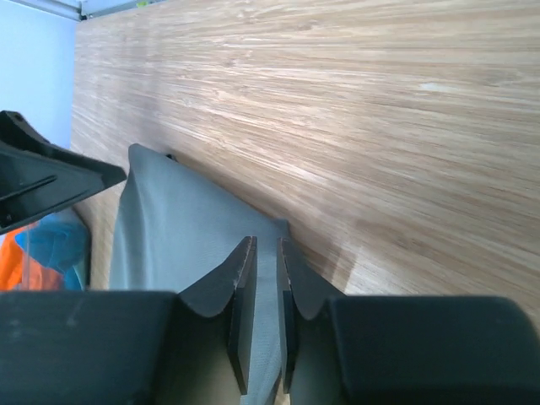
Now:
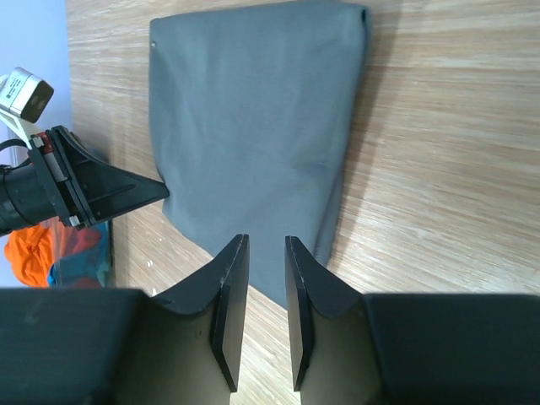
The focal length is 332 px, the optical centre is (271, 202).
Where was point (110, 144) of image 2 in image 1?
[93, 221]
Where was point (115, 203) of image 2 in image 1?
moved
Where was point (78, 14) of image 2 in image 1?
[82, 89]
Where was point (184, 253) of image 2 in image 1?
hidden
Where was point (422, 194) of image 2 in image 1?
out of view
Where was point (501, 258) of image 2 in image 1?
out of view
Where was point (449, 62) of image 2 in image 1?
hidden
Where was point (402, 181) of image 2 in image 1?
out of view
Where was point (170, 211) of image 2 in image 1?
hidden
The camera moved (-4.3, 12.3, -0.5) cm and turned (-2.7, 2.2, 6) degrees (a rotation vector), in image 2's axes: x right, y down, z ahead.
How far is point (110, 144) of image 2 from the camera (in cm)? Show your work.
In image 1: (93, 221)
Lens distortion: small
Corrected for the turn = (93, 221) rotated by (2.7, -2.2, -6) degrees = (79, 225)
Disparity in y = 225 - 144 = 81 px
Pixels from centre = 225 - 202 = 23 px
Depth = (focal length * move down - pixels from centre * move ahead) / disparity = (332 * 12.3 - 23 * (-0.5)) / 81 = (4083.6 - (-11.5)) / 81 = 4095.1 / 81 = 50.6 cm
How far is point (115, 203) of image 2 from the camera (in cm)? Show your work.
In image 1: it moved, so can't triangulate
Estimated depth ≈ 33.1 cm
